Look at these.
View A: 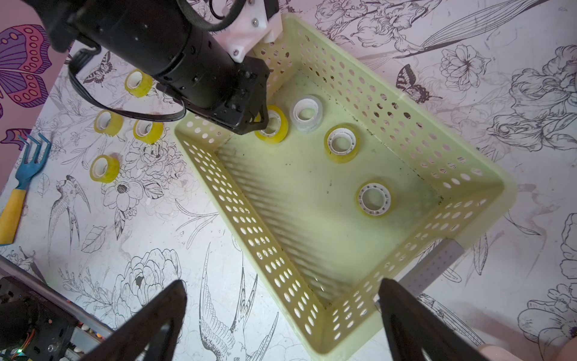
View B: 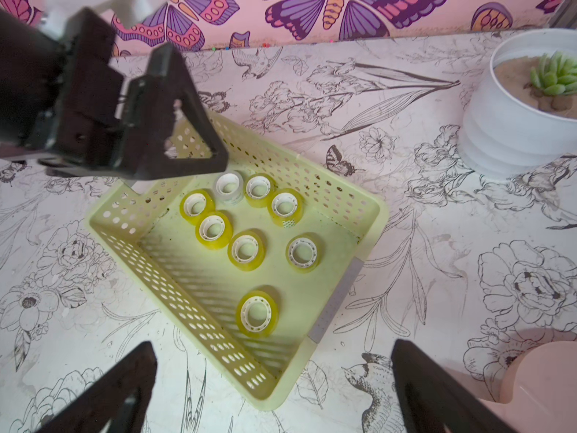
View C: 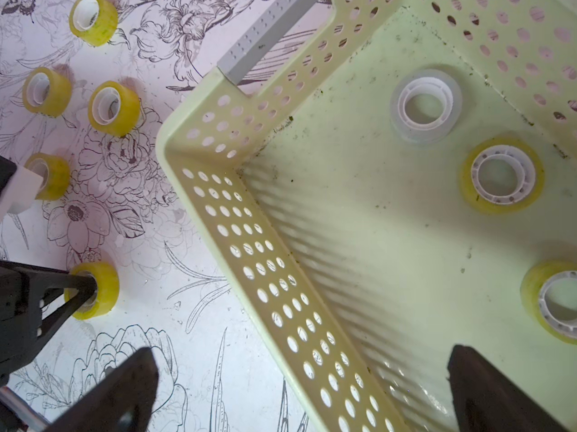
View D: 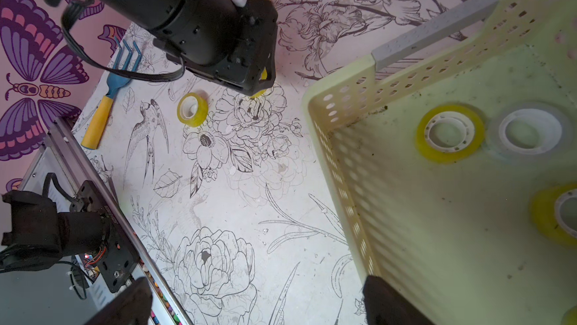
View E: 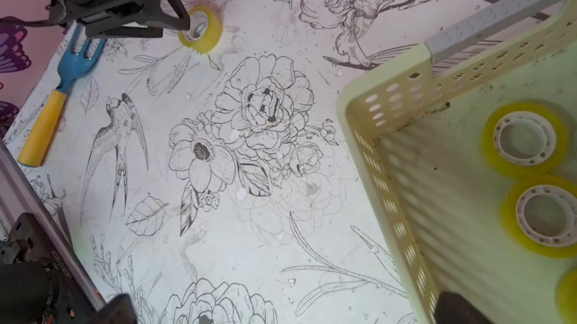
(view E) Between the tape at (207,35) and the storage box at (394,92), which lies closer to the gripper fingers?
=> storage box
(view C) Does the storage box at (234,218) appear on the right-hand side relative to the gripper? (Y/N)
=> N
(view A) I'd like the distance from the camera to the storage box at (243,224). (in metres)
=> 0.236
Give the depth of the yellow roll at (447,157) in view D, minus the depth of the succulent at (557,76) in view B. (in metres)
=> -0.038
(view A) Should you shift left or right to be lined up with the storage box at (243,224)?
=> left
